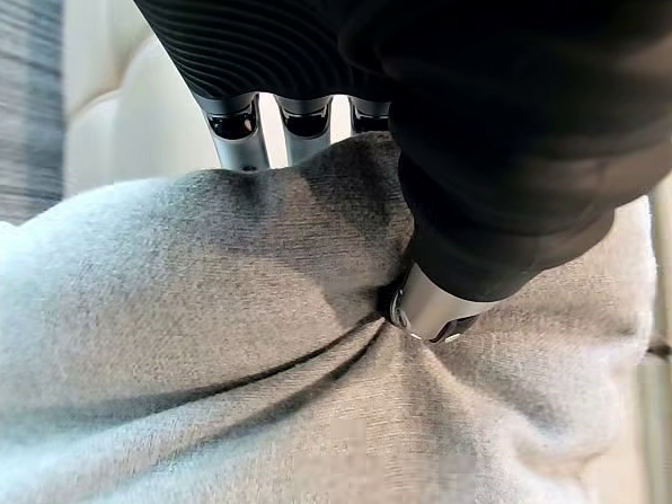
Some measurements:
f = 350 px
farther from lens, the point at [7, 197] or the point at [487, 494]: the point at [7, 197]
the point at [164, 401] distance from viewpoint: 0.083 m
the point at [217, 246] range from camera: 0.080 m
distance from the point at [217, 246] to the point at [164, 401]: 0.040 m
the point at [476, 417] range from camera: 0.095 m
